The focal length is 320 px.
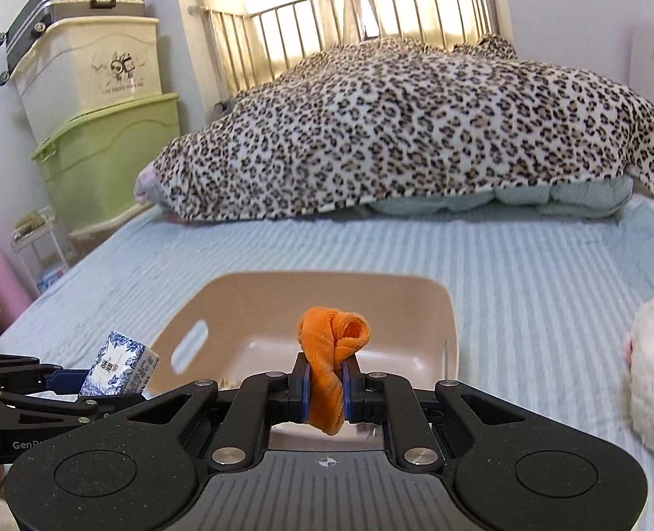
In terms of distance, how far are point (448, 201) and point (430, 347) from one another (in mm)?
448

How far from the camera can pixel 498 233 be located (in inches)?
23.85

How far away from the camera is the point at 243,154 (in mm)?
802

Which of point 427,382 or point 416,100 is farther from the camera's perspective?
point 416,100

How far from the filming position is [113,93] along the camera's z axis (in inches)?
37.66

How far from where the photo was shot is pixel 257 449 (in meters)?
0.059

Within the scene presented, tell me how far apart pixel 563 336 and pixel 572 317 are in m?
0.048

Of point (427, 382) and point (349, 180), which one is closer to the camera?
point (427, 382)

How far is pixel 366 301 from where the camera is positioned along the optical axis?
376mm

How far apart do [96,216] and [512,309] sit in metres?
1.366

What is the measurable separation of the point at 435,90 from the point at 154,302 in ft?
2.402

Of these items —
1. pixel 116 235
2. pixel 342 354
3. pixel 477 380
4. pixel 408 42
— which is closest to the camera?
pixel 342 354

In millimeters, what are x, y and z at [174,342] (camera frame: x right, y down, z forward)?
(-175, 86, 336)

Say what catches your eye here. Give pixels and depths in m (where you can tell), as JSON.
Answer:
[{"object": "white plush toy", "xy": [651, 372]}, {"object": "tissue pack", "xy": [119, 368], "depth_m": 0.178}, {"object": "leopard-print blanket", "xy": [416, 133], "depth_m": 0.616}, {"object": "rolled orange cloth", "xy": [333, 342], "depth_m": 0.125}, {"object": "basket", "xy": [328, 279], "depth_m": 0.379}]

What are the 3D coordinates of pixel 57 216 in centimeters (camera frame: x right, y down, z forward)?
(-117.0, -24.0, 105.0)

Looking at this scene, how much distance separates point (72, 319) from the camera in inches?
23.13

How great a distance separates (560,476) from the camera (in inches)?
1.58

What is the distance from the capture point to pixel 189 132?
57.83 inches
